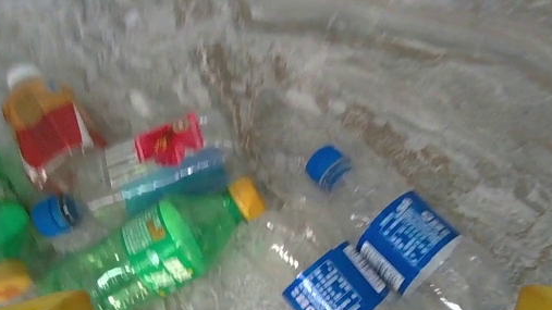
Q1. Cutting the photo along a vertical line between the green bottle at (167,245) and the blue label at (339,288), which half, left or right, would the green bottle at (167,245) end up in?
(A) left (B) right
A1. (A) left

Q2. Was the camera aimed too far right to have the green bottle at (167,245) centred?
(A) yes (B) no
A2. (A) yes

